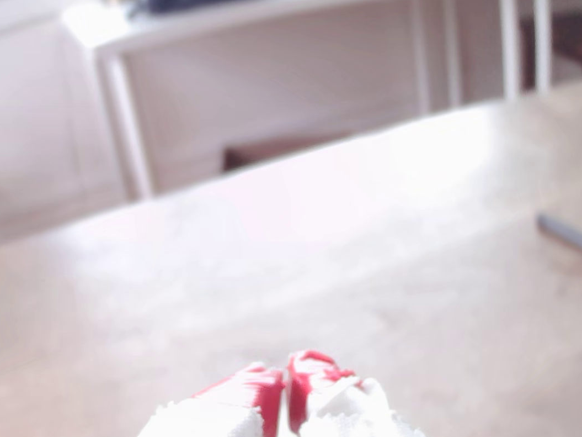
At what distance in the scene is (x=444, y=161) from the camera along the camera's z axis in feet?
2.095

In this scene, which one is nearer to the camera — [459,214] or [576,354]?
[576,354]

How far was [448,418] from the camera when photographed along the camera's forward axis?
34.9 centimetres

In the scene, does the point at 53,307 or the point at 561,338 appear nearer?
the point at 561,338

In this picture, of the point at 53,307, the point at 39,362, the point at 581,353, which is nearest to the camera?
the point at 581,353

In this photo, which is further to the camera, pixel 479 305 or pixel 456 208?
pixel 456 208

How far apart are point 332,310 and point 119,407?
0.154 meters

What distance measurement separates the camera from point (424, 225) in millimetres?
537

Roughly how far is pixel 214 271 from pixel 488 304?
205 mm

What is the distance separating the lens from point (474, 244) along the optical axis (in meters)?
0.503

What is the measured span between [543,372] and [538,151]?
1.090ft

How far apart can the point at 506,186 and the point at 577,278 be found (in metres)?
0.153

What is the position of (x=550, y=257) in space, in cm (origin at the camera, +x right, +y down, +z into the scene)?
(19.7, 2.8, 47.5)

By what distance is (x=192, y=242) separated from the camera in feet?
1.813

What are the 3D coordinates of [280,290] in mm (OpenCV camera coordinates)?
(-7, 51, 481)

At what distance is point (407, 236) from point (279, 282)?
111 mm

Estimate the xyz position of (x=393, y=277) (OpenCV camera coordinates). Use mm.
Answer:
(73, 42, 479)

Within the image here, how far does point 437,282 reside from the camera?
0.467 metres

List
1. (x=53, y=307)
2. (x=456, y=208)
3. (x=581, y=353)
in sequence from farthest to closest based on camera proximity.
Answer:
(x=456, y=208) → (x=53, y=307) → (x=581, y=353)

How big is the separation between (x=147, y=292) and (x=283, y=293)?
0.337 feet

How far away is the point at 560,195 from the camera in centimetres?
55.7

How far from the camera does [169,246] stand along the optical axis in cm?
55.2

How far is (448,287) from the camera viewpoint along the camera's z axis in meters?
0.460
